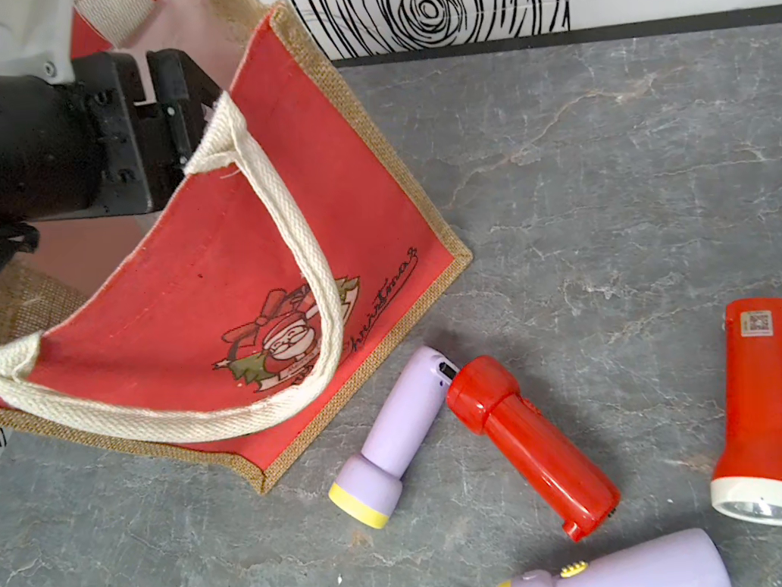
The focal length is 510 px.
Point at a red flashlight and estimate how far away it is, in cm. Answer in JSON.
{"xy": [483, 396], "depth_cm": 33.1}
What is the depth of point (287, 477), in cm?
41.7
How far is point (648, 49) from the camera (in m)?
0.43
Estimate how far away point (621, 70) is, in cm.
43.0
